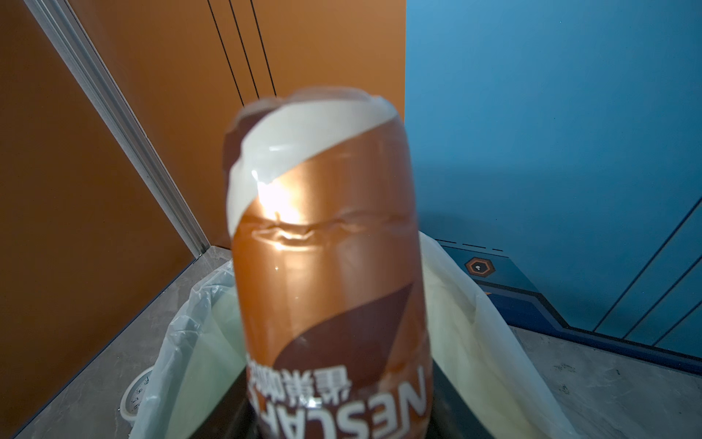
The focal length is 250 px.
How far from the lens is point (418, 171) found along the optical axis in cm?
37.3

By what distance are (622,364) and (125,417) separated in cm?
78.3

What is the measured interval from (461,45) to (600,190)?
235mm

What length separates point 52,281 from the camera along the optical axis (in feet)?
1.611

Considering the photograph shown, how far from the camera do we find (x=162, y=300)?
611 millimetres

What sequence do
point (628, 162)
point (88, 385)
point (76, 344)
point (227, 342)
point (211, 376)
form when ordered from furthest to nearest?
point (76, 344) → point (88, 385) → point (628, 162) → point (227, 342) → point (211, 376)

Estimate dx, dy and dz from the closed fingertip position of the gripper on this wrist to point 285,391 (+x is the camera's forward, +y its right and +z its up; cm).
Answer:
(-3.9, -1.2, 1.3)

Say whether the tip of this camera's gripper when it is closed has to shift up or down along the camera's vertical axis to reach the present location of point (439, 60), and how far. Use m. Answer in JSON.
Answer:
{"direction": "up", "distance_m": 0.215}

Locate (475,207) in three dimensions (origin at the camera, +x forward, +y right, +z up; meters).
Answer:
(0.371, 0.200, 0.008)

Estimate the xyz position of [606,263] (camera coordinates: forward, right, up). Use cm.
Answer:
(34.5, 37.1, -6.6)

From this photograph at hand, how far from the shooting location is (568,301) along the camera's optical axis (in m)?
0.402

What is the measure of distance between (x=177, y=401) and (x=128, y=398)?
1.184 feet

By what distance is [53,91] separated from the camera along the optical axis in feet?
1.512

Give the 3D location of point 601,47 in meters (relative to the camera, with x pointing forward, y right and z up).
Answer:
(0.232, 0.244, 0.146)

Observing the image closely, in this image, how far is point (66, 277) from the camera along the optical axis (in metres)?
0.510

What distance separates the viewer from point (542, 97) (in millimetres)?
269

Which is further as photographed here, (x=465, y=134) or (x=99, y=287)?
(x=99, y=287)

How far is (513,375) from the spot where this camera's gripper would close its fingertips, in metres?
0.121

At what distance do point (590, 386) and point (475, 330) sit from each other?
38.4 cm

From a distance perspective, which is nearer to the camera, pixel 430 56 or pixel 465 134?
pixel 430 56

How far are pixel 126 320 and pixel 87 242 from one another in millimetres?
214

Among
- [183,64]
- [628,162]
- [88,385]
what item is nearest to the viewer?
[628,162]

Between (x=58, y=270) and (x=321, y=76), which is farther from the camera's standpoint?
(x=58, y=270)

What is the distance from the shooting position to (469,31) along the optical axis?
0.260m

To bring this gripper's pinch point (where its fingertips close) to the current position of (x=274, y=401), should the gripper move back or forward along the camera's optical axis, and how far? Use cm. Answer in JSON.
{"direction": "back", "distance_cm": 3.8}

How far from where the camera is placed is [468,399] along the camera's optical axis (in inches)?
7.41

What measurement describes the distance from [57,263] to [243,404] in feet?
2.292
